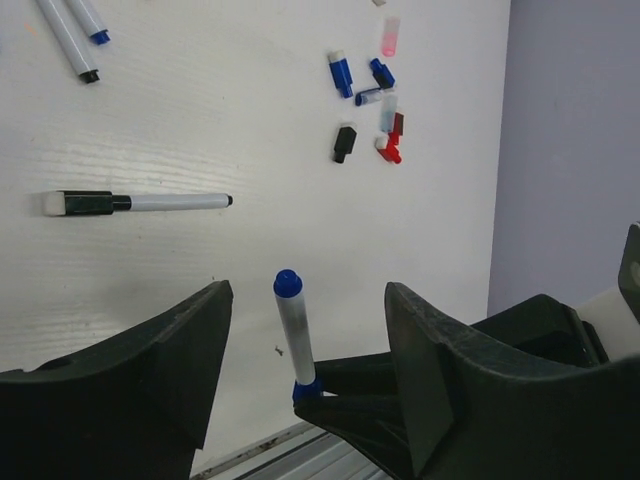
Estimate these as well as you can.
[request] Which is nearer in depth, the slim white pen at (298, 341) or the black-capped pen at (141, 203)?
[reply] The slim white pen
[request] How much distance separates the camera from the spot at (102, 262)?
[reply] 216 mm
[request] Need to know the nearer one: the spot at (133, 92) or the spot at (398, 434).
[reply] The spot at (398, 434)
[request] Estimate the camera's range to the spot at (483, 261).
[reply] 695 mm
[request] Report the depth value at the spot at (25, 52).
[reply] 183 mm
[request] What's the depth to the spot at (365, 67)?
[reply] 387 mm
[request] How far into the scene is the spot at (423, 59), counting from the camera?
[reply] 476 mm
